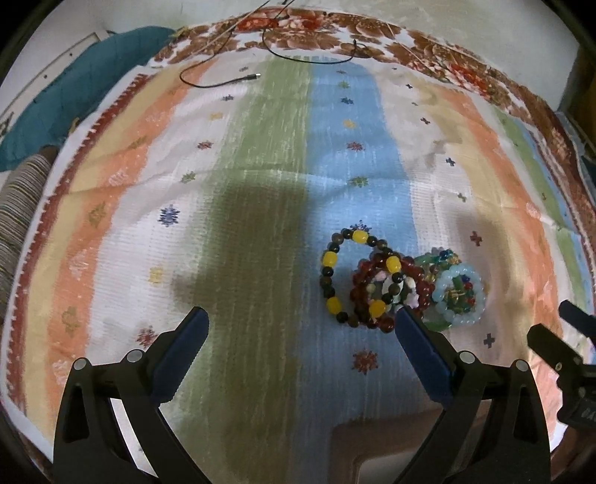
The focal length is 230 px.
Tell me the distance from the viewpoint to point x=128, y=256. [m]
about 0.181 meters
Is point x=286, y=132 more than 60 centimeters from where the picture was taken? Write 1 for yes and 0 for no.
0
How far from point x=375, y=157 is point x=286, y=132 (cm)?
about 11.4 centimeters
